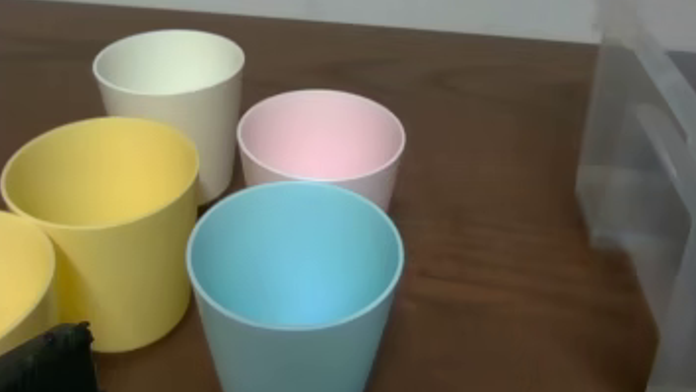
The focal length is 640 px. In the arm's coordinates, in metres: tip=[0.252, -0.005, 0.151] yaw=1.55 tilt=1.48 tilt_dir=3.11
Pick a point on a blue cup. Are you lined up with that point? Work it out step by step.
Blue cup: pixel (294, 247)
Going straight down, the gripper lands: below the image
Error right in the image ≈ -0.028 m
Error up in the image ≈ 0.142 m
Image right, in the arm's axes = (cos(yaw), sin(yaw)) = (cos(1.55), sin(1.55)) = (0.021, 1.000)
Image up, in the arm's axes = (-sin(yaw), cos(yaw)) = (-1.000, 0.021)
Move = error right × image right + error up × image up = -0.028 × (0.021, 1.000) + 0.142 × (-1.000, 0.021) = (-0.143, -0.025) m
Goal = tip + move = (0.252, -0.005) + (-0.143, -0.025) = (0.109, -0.030) m
Length of the move = √((-0.143)² + (-0.025)²) = 0.145 m
Lined up (within 0.02 m)? 0.145 ≥ 0.02, so no
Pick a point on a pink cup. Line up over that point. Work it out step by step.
Pink cup: pixel (316, 134)
Going straight down, the gripper lands: below the image
Error right in the image ≈ -0.028 m
Error up in the image ≈ 0.219 m
Image right, in the arm's axes = (cos(yaw), sin(yaw)) = (cos(1.55), sin(1.55)) = (0.021, 1.000)
Image up, in the arm's axes = (-sin(yaw), cos(yaw)) = (-1.000, 0.021)
Move = error right × image right + error up × image up = -0.028 × (0.021, 1.000) + 0.219 × (-1.000, 0.021) = (-0.220, -0.023) m
Goal = tip + move = (0.252, -0.005) + (-0.220, -0.023) = (0.032, -0.028) m
Length of the move = √((-0.220)² + (-0.023)²) = 0.221 m
Lined up already (within 0.02 m)? 0.221 ≥ 0.02, so no
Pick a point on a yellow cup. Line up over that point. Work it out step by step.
Yellow cup: pixel (97, 178)
Going straight down, the gripper lands: below the image
Error right in the image ≈ -0.124 m
Error up in the image ≈ 0.176 m
Image right, in the arm's axes = (cos(yaw), sin(yaw)) = (cos(1.55), sin(1.55)) = (0.021, 1.000)
Image up, in the arm's axes = (-sin(yaw), cos(yaw)) = (-1.000, 0.021)
Move = error right × image right + error up × image up = -0.124 × (0.021, 1.000) + 0.176 × (-1.000, 0.021) = (-0.179, -0.120) m
Goal = tip + move = (0.252, -0.005) + (-0.179, -0.120) = (0.073, -0.125) m
Length of the move = √((-0.179)² + (-0.120)²) = 0.216 m
Lined up already (within 0.02 m)? 0.216 ≥ 0.02, so no
